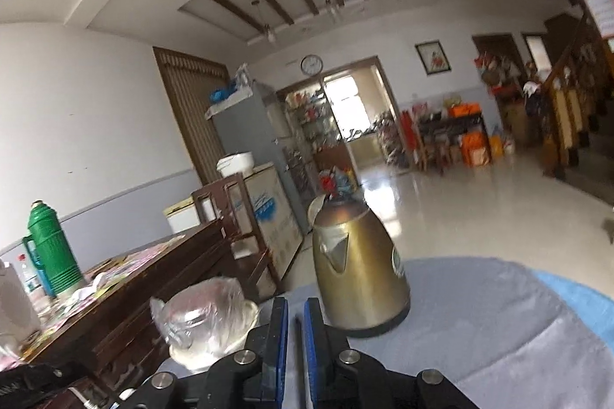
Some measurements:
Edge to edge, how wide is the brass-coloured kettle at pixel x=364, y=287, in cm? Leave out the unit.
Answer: 12.6
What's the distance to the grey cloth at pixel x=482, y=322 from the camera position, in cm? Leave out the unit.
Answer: 30.4
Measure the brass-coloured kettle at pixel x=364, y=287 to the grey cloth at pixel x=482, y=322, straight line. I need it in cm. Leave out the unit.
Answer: 19.5
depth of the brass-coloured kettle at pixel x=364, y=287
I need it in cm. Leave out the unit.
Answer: 36.2
